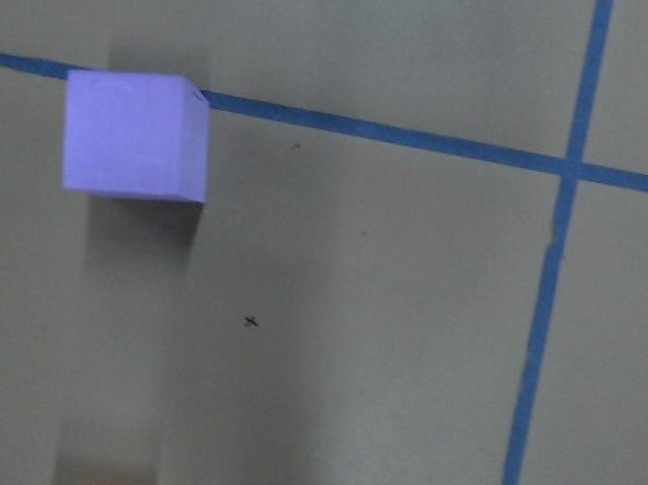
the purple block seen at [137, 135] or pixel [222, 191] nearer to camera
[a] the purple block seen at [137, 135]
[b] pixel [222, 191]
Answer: a
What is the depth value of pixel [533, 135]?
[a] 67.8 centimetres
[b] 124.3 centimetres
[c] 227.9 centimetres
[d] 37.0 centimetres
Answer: d
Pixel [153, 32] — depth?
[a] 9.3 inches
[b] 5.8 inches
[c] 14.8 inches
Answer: c
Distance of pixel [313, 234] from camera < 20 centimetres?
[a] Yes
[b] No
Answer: b
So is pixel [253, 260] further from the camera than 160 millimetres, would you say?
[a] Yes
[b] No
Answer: a
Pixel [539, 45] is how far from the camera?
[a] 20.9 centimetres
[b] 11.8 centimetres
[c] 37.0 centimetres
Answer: c
